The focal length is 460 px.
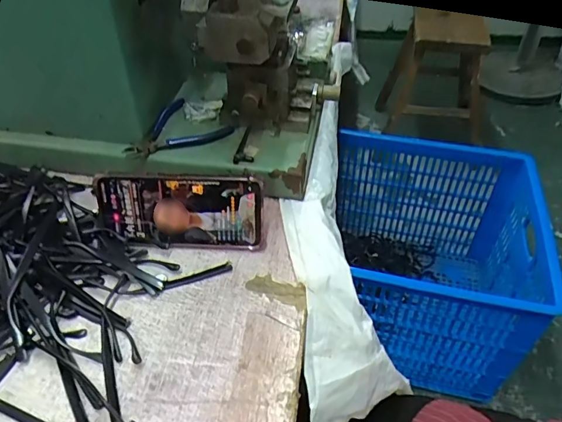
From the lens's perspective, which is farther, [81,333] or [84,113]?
[84,113]

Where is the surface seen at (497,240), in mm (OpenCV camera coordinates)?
(588, 79, 1237)

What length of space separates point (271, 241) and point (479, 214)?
103.2 cm

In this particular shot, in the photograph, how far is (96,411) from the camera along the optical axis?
35.3 cm

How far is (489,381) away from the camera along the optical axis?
3.392 ft

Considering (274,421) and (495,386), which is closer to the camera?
(274,421)

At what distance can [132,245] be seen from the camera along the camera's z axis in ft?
1.544

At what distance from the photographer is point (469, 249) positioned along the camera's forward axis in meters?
1.412

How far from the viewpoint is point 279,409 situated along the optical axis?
356 mm

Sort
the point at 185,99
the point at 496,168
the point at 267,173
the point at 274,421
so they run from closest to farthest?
the point at 274,421
the point at 267,173
the point at 185,99
the point at 496,168

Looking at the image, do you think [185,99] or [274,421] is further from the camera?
[185,99]

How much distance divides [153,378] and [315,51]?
1.546ft

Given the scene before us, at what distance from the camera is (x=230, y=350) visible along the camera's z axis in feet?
1.292

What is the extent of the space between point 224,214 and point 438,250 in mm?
1154

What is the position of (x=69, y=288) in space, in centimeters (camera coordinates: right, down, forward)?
(-19.4, 7.1, 41.9)

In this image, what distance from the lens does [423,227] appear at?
1404 millimetres

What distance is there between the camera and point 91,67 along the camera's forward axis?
0.480 meters

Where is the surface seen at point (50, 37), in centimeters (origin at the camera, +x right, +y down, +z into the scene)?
(-23.8, -17.9, 47.2)

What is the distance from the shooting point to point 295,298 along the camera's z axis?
1.423 feet

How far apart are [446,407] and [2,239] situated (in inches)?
19.49

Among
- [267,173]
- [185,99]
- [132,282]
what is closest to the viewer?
[132,282]

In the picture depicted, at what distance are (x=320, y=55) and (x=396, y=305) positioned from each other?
536 millimetres

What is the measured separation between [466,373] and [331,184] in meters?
0.724
